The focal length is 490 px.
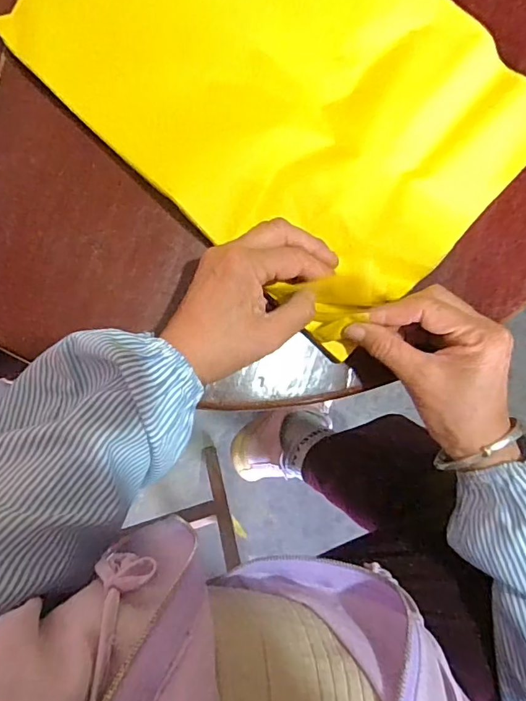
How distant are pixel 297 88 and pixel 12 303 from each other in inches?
10.75

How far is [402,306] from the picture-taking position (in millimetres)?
347

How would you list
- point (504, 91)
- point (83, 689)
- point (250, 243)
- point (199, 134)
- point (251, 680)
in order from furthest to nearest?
point (504, 91) → point (199, 134) → point (250, 243) → point (251, 680) → point (83, 689)

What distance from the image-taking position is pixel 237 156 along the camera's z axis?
372mm

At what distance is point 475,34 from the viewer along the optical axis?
1.318ft

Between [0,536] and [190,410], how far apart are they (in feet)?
0.426

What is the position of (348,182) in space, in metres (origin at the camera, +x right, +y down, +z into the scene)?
(0.062, -0.127, 0.380)

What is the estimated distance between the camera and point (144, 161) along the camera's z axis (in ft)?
1.161

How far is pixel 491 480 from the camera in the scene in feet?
1.094

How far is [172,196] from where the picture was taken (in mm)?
354

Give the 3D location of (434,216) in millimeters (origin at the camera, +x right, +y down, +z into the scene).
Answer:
(129, -103, 392)

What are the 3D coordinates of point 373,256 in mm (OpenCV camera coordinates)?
(80, -71, 379)

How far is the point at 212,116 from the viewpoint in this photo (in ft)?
1.216

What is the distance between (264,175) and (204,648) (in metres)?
0.311

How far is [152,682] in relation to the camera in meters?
0.185

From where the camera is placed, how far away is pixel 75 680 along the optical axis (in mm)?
172

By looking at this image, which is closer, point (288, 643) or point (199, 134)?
point (288, 643)

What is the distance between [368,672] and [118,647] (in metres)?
0.125

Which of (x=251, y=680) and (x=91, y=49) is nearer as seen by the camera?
(x=251, y=680)

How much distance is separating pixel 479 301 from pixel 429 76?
0.595ft

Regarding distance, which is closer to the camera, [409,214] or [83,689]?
[83,689]

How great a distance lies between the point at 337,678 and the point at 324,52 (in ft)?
1.361

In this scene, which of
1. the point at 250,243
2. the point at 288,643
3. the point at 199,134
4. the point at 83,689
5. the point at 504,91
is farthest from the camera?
the point at 504,91
